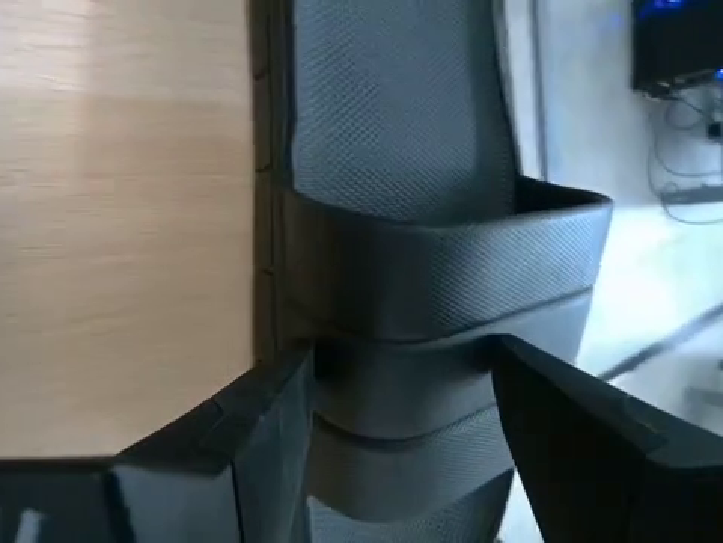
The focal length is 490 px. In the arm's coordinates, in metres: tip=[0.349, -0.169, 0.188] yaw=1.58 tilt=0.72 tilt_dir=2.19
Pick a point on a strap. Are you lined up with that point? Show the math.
Strap: at (399, 355)
Where the gripper would land, going straight down: (410, 356)
Offset right in the picture ≈ -0.012 m
Offset up in the picture ≈ 0.002 m
Picture right, in the arm's axes = (cos(yaw), sin(yaw)) = (cos(1.58), sin(1.58)) = (-0.009, 1.000)
Picture up, in the arm's axes = (-sin(yaw), cos(yaw)) = (-1.000, -0.009)
Move = offset right × picture right + offset up × picture up = -0.012 × (-0.009, 1.000) + 0.002 × (-1.000, -0.009) = (-0.002, -0.012) m
Target = tip + move = (0.349, -0.169) + (-0.002, -0.012) = (0.347, -0.181) m
Length of the move = √((-0.002)² + (-0.012)²) = 0.012 m
Lined up (within 0.02 m)? 0.012 < 0.02, so yes
